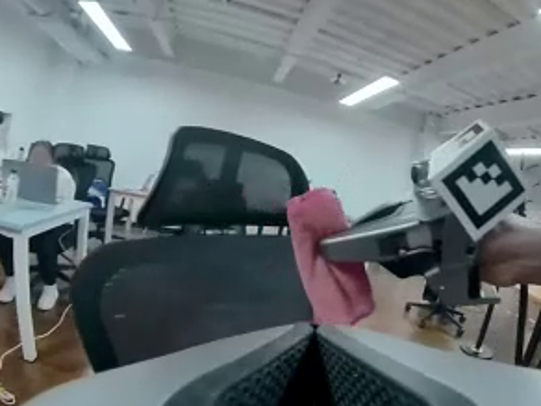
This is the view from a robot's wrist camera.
Camera-to-pink cloth range?
It's about 10.6 inches away.
At what distance from the camera does the backrest seen at 221,178 appear?
The backrest seen at 221,178 sits about 16.0 inches away.
The backrest seen at 221,178: how wide?
That'd be about 5.7 inches.
